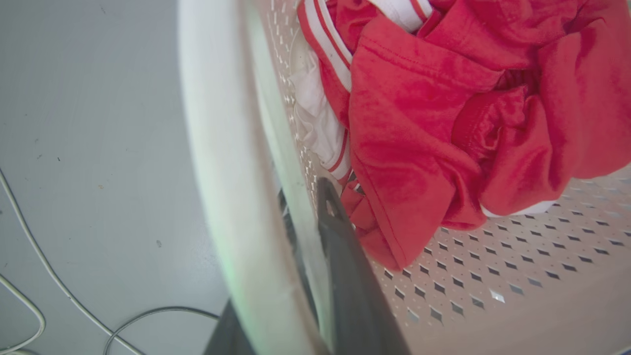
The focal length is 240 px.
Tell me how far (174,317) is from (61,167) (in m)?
0.342

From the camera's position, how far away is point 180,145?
40.9cm

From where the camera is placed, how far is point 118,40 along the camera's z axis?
386 mm

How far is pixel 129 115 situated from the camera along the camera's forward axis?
0.401 metres

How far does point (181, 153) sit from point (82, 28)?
0.262 metres

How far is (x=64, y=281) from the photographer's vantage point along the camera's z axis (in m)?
0.438

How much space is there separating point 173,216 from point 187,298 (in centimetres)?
16.3

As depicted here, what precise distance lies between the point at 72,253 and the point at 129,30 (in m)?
0.418

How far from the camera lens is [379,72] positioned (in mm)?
143

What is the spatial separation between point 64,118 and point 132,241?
9.64 inches

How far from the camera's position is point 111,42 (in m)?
0.386

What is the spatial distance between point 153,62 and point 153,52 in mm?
17

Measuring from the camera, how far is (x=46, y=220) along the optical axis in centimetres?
42.0

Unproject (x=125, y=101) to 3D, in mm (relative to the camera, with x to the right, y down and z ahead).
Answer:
(-316, -115, 398)

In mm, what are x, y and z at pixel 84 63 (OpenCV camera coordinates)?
(-385, -178, 388)

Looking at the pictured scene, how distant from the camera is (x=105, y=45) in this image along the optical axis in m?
0.386

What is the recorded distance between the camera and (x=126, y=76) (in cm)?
39.4

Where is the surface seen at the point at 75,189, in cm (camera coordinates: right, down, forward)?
(-42.5, 3.6, 41.7)
